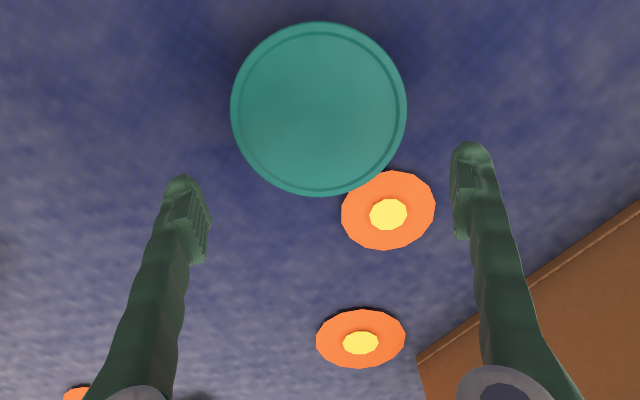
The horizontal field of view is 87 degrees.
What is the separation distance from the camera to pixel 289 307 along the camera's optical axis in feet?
1.28

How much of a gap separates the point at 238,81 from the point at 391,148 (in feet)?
0.35

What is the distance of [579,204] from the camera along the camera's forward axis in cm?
32.4

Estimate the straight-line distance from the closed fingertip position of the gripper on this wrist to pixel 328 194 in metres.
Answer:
0.07

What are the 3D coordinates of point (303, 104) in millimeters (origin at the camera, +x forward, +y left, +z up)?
(216, 10, 61)

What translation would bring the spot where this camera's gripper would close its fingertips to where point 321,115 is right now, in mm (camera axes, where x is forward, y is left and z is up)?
(43, 1, 47)

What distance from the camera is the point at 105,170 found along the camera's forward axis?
30.3 cm

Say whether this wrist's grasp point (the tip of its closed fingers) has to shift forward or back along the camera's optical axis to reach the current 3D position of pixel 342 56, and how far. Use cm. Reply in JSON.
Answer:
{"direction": "forward", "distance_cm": 2.5}

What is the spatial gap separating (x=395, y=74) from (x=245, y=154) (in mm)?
109

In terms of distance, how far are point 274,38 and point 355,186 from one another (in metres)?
0.11

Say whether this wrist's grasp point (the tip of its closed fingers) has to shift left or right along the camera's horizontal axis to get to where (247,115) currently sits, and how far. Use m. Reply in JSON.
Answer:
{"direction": "left", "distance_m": 0.049}

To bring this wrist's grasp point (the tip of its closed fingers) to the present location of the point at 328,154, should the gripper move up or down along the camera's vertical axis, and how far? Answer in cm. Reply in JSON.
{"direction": "up", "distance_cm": 2.4}

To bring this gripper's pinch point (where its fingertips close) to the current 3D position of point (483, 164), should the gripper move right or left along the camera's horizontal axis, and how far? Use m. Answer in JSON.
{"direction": "right", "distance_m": 0.069}

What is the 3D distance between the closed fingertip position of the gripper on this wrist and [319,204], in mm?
146

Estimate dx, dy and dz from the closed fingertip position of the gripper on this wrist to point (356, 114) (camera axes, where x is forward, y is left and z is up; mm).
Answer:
(43, -22, 48)

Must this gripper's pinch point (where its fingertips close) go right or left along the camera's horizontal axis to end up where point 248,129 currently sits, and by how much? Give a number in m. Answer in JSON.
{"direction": "left", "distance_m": 0.049}

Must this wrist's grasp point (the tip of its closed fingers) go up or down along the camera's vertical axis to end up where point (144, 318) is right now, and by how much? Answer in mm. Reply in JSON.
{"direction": "down", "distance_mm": 42}

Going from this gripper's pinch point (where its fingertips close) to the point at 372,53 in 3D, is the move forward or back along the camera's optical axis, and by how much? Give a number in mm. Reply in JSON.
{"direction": "forward", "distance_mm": 23}

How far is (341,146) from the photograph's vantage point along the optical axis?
0.755 ft

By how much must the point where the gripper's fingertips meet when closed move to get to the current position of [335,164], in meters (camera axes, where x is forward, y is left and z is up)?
(0.060, -0.009, 0.017)
